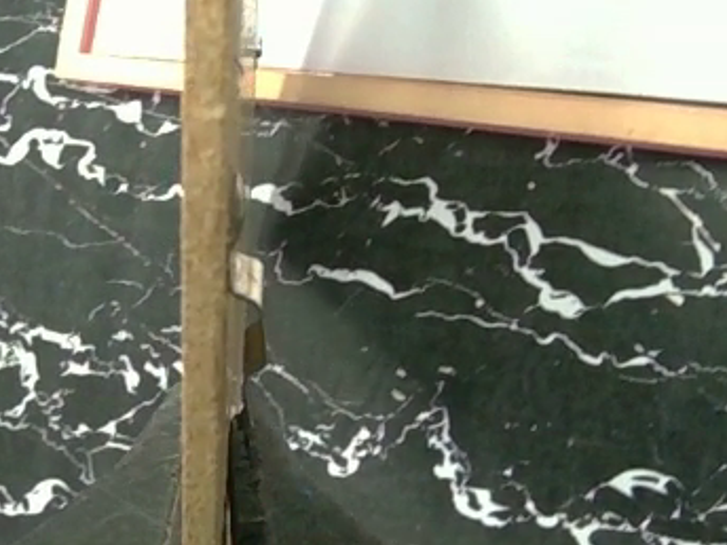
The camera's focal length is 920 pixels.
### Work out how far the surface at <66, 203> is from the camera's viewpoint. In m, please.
Around 0.549 m.

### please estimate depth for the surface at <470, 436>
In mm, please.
The surface at <470, 436> sits about 459 mm away.

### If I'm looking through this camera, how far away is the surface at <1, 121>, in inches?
Roughly 22.5 in.

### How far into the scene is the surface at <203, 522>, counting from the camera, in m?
The surface at <203, 522> sits about 0.096 m away.

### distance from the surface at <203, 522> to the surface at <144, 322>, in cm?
~44.4 cm

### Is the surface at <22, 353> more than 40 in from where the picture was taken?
no

